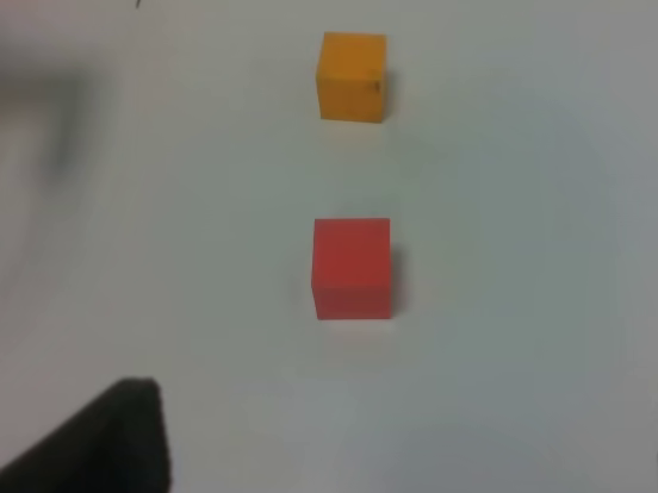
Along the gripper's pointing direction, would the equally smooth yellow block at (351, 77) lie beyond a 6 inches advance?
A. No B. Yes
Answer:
B
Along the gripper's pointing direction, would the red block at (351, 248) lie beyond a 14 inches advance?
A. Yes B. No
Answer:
B
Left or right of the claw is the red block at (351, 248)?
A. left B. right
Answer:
A
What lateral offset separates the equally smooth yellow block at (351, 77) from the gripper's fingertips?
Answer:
left: 0.5 inches
